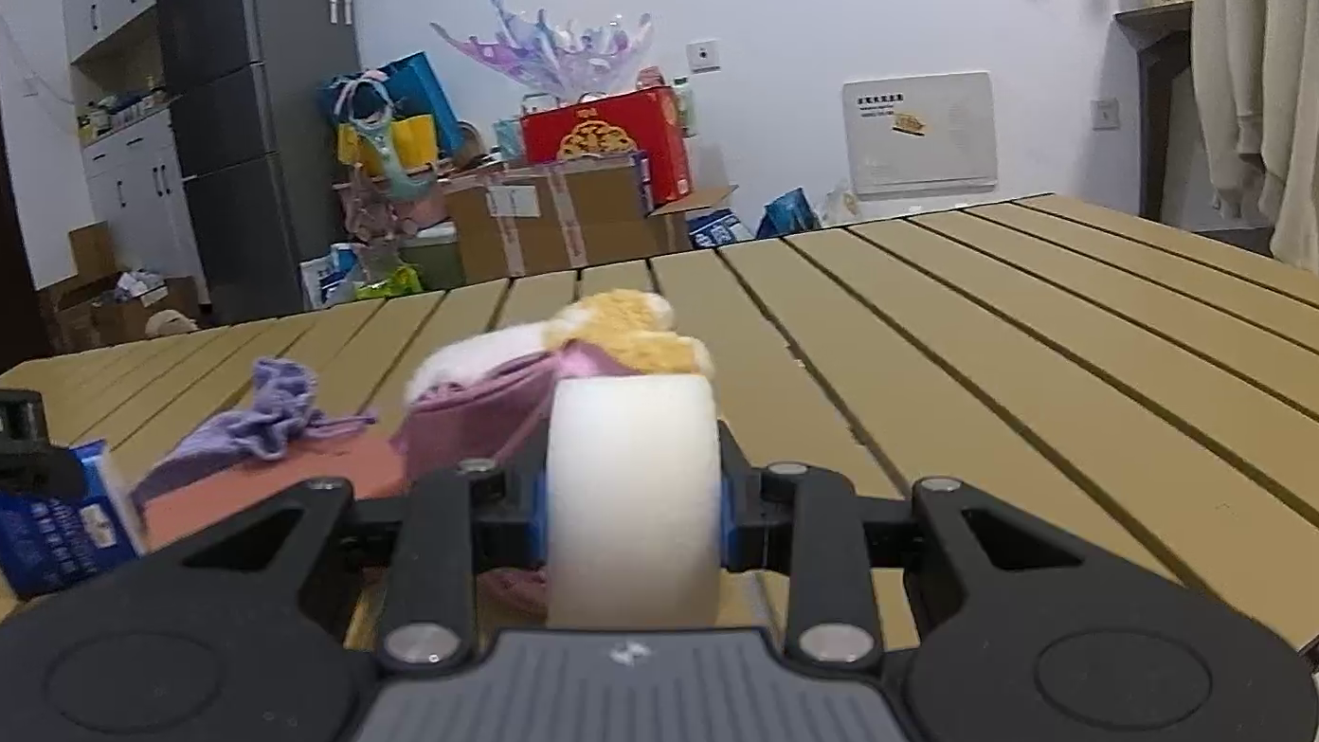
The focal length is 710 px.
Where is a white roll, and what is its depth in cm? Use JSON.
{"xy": [632, 453], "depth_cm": 10.6}
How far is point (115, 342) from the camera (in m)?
2.343
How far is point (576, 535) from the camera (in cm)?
10.0
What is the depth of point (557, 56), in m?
2.062
